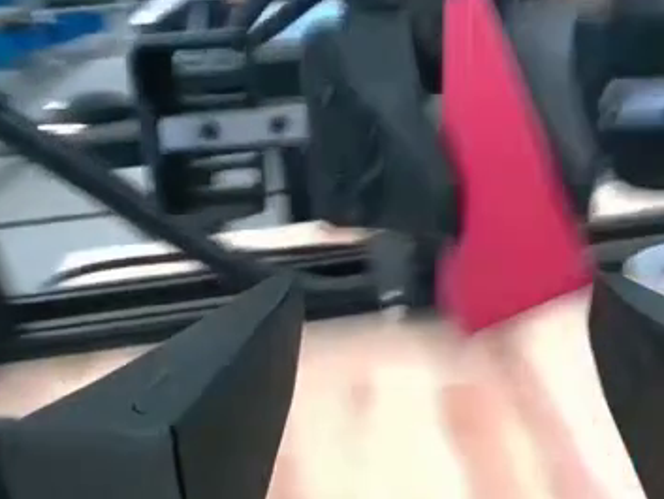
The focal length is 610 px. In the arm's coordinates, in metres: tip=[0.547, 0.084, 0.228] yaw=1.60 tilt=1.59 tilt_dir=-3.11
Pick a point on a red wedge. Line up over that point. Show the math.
Red wedge: pixel (505, 176)
Spot straight below the gripper: (449, 299)
Gap right in the image: about 0.011 m
Gap up in the image: about 0.006 m
Image right, in the arm's axes = (cos(yaw), sin(yaw)) = (cos(1.60), sin(1.60)) = (-0.029, 1.000)
Image up, in the arm's axes = (-sin(yaw), cos(yaw)) = (-1.000, -0.029)
Move = gap right * image right + gap up * image up = 0.011 * (-0.029, 1.000) + 0.006 * (-1.000, -0.029) = (-0.006, 0.011) m
New position = tip + move = (0.547, 0.084) + (-0.006, 0.011) = (0.541, 0.095) m
Distance to move = sqrt((-0.006)^2 + 0.011^2) = 0.013 m
Already lined up (within 0.02 m)? 0.013 < 0.02, so yes
